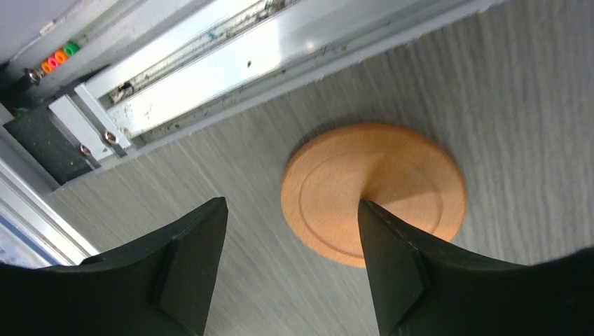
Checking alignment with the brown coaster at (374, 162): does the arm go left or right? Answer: right
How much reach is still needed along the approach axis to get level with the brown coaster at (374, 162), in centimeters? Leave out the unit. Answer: 0.8
